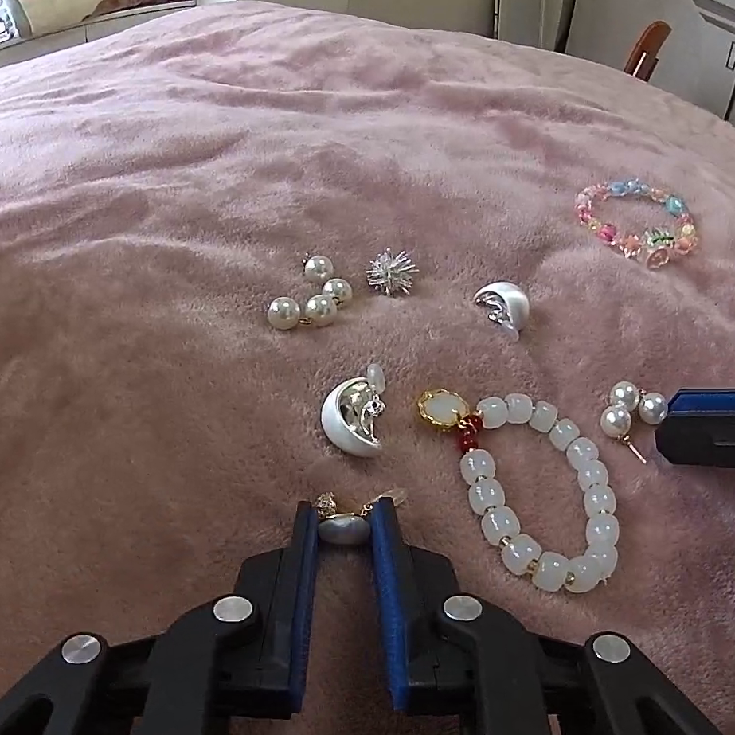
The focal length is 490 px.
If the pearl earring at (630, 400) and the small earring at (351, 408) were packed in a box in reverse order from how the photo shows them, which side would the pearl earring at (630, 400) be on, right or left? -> left
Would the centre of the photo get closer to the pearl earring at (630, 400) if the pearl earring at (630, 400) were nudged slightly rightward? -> no
